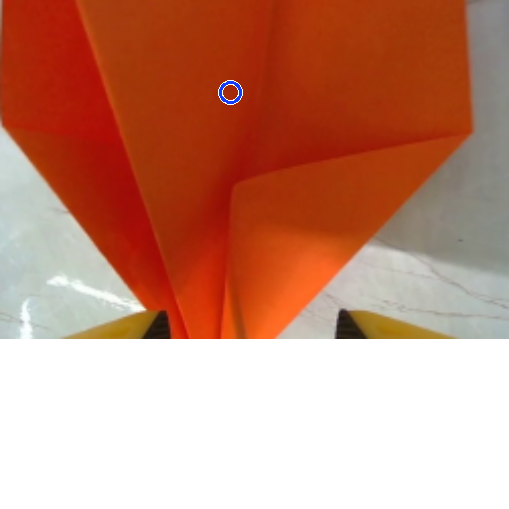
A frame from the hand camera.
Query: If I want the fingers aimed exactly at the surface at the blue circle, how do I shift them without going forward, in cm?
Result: Left by 0.5 centimeters, then up by 5.1 centimeters
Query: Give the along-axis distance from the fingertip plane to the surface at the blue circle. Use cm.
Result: 2.4 centimeters
